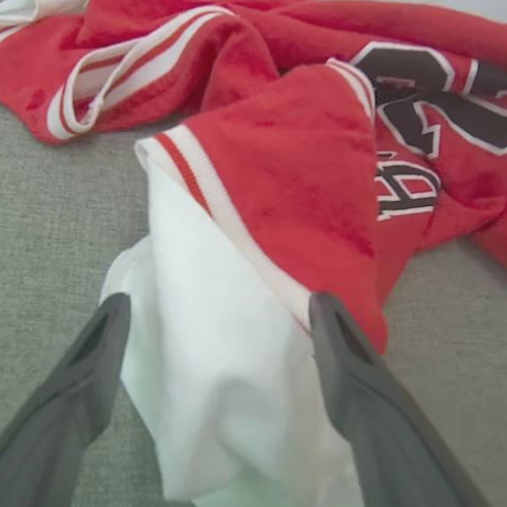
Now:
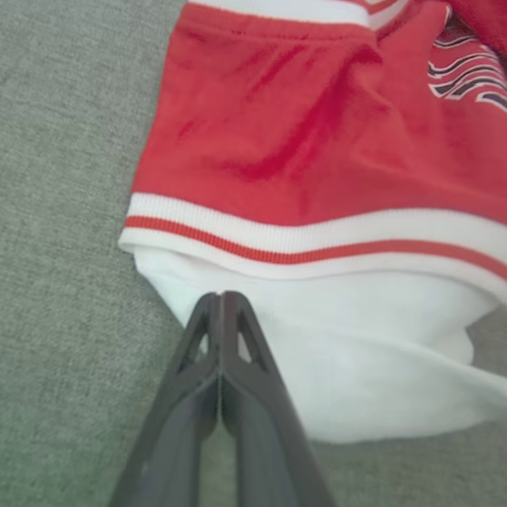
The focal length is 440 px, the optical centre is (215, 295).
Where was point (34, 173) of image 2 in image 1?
out of view
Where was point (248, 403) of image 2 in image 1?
on the gripper
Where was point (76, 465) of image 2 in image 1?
out of view
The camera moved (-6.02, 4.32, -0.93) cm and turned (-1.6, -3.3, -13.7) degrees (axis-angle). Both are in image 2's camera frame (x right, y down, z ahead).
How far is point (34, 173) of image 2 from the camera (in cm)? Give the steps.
Same point in image 1: out of view, so can't triangulate
Estimated depth ≈ 12.0 cm
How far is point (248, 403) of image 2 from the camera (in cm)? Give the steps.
Same point in image 1: it moves with the camera, so can't triangulate
Estimated depth ≈ 7.6 cm
